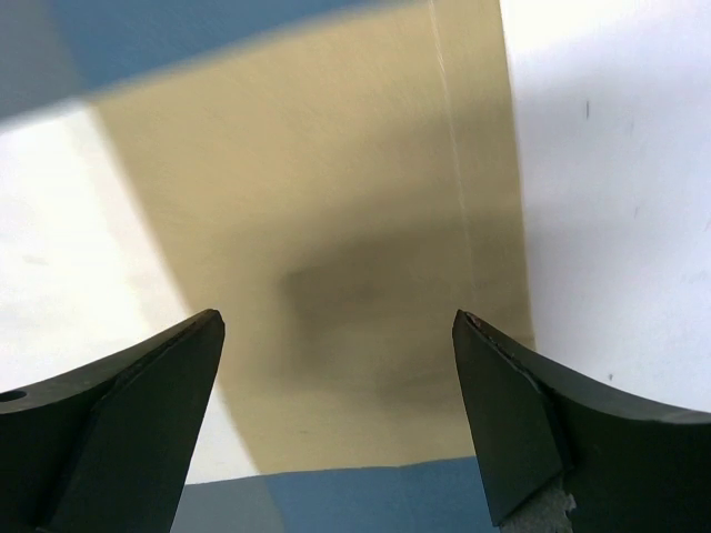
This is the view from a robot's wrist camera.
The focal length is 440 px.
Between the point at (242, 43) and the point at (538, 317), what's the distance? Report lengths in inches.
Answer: The distance is about 6.1 in.
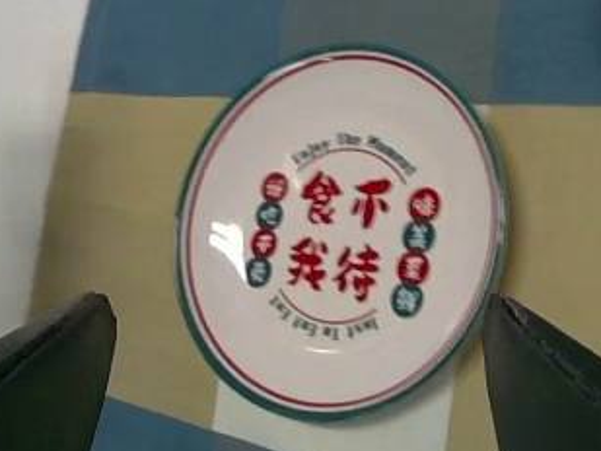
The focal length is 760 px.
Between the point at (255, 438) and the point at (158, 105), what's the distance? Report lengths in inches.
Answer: The distance is about 8.9 in.
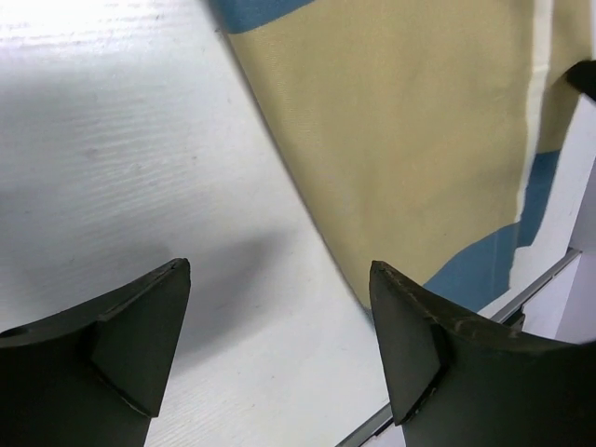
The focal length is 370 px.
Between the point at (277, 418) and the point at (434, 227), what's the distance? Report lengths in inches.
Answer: The distance is about 7.4 in.
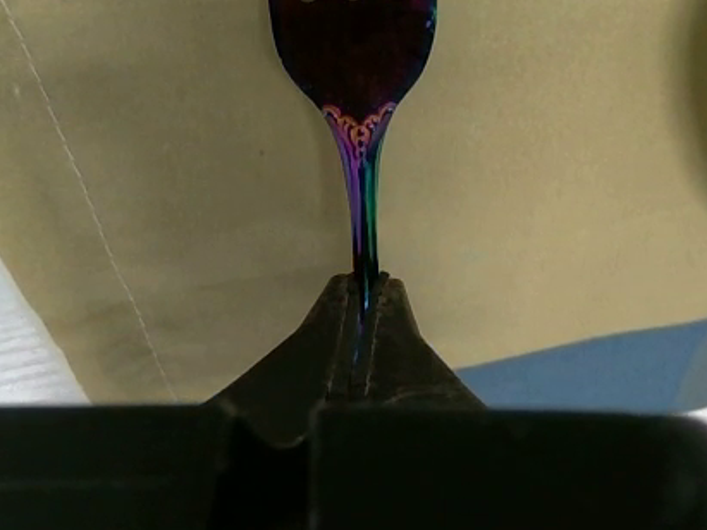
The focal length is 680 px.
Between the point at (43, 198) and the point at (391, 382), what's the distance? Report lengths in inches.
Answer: The distance is about 3.2 in.
